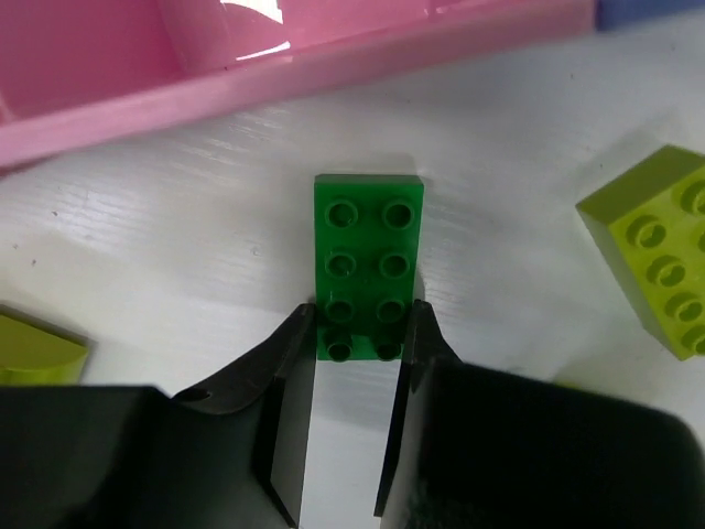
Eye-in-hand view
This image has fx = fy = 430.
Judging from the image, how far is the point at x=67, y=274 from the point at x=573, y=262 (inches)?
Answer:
Around 6.7 in, point to point.
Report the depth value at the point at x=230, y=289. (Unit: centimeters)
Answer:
Its depth is about 14.7 cm.
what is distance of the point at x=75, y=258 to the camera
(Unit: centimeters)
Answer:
It's 13.9 cm away.
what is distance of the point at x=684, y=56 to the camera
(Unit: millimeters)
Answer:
Close to 119 mm.
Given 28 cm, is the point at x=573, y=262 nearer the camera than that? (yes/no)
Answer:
Yes
